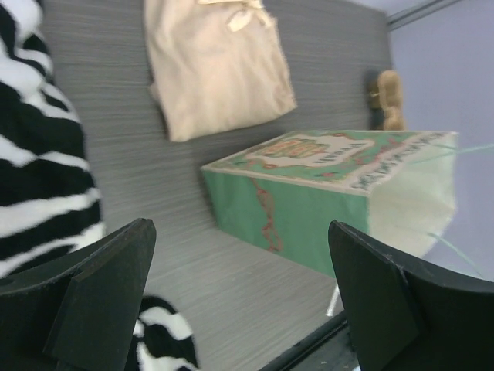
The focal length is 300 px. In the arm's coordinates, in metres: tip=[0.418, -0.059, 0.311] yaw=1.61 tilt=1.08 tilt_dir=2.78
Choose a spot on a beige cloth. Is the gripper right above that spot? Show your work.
Beige cloth: pixel (220, 67)
Where the gripper would land: (107, 215)
Error right in the picture ≈ 0.144 m
Error up in the picture ≈ 0.221 m
Picture right, in the arm's axes = (cos(yaw), sin(yaw)) = (cos(1.61), sin(1.61)) = (-0.039, 0.999)
Picture up, in the arm's axes = (-sin(yaw), cos(yaw)) = (-0.999, -0.039)
Move = error right * picture right + error up * picture up = 0.144 * (-0.039, 0.999) + 0.221 * (-0.999, -0.039) = (-0.226, 0.135) m
Goal = tip + move = (0.418, -0.059) + (-0.226, 0.135) = (0.192, 0.076) m
Distance to move = sqrt((-0.226)^2 + 0.135^2) = 0.263 m
Lined up (within 0.02 m)? 0.263 >= 0.02, so no
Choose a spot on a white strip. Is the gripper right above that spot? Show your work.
White strip: pixel (175, 324)
Where the gripper would land: (107, 215)
Error right in the picture ≈ 0.086 m
Error up in the picture ≈ -0.150 m
Picture right, in the arm's axes = (cos(yaw), sin(yaw)) = (cos(1.61), sin(1.61)) = (-0.039, 0.999)
Picture up, in the arm's axes = (-sin(yaw), cos(yaw)) = (-0.999, -0.039)
Move = error right * picture right + error up * picture up = 0.086 * (-0.039, 0.999) + (-0.150) * (-0.999, -0.039) = (0.146, 0.092) m
Goal = tip + move = (0.418, -0.059) + (0.146, 0.092) = (0.564, 0.033) m
Distance to move = sqrt(0.146^2 + 0.092^2) = 0.173 m
Lined up (within 0.02 m)? 0.173 >= 0.02, so no
